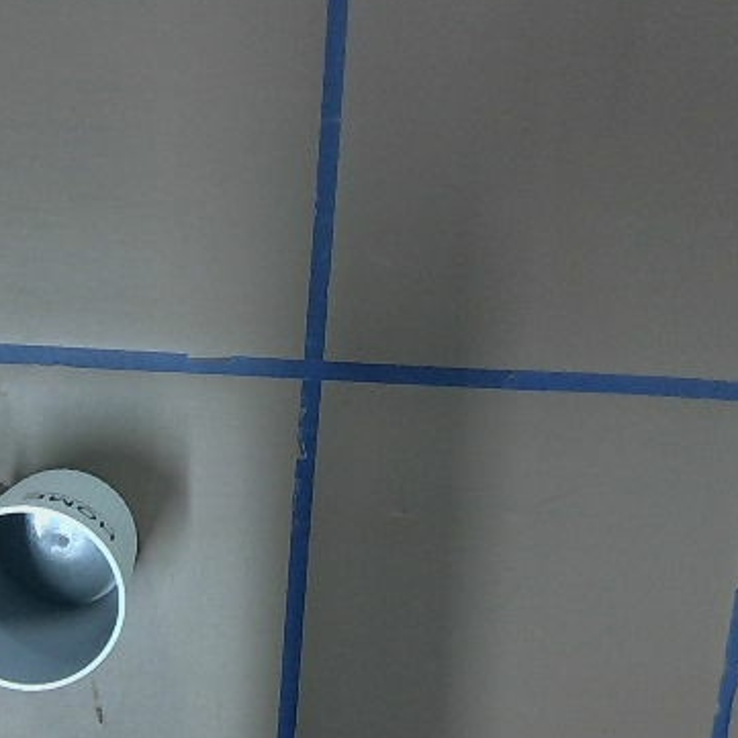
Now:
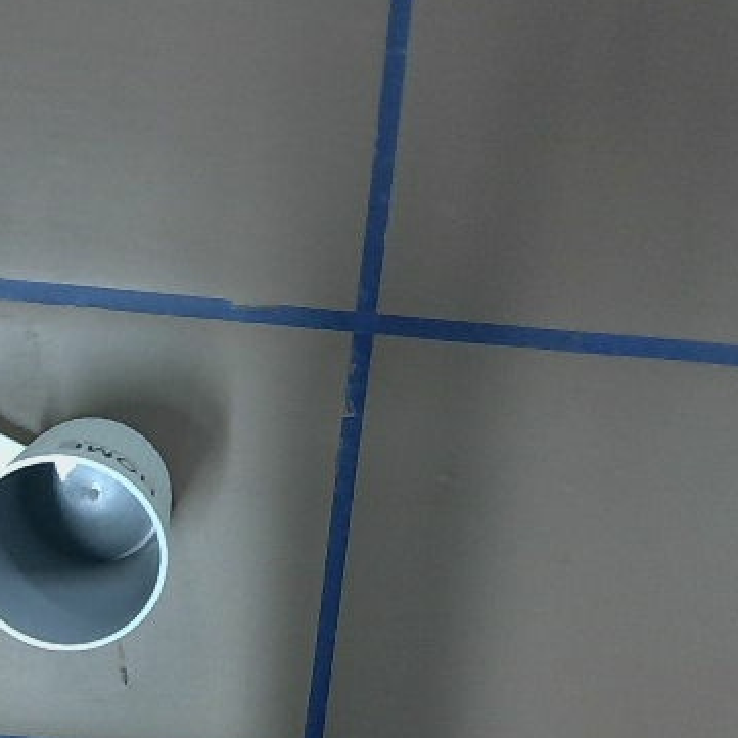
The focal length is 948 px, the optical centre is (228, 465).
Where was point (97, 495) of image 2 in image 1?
[66, 542]
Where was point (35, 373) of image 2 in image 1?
[6, 429]
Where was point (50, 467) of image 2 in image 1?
[17, 517]
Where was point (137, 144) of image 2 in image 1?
[93, 214]
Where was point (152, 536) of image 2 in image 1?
[115, 579]
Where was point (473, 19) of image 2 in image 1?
[397, 89]
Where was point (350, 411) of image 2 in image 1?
[303, 454]
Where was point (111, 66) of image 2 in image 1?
[66, 144]
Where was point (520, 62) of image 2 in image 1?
[443, 126]
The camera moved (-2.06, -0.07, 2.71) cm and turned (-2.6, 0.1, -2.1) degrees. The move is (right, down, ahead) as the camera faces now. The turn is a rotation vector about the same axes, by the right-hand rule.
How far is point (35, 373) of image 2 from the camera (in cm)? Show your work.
In image 1: (6, 429)
Lens distortion: small
Without the rotation = (6, 429) rotated by (2.6, -0.1, 2.1) degrees = (6, 378)
Disparity in x = 6 - 35 = -29 px
Pixels from centre = 6 - 228 = -222 px
Depth = (focal length * move right - pixels from centre * move ahead) / disparity = (948 * (-2.06) - (-222) * 2.71) / (-29) = (-1952.88 - (-601.62)) / (-29) = -1351.26 / (-29) = 46.6 cm
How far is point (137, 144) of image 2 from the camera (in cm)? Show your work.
In image 1: (93, 214)
Lens distortion: small
Without the rotation = (93, 214) rotated by (2.6, -0.1, 2.1) degrees = (100, 162)
Disparity in x = 100 - 137 = -37 px
Pixels from centre = 100 - 228 = -128 px
Depth = (focal length * move right - pixels from centre * move ahead) / disparity = (948 * (-2.06) - (-128) * 2.71) / (-37) = (-1952.88 - (-346.88)) / (-37) = -1606 / (-37) = 43.4 cm
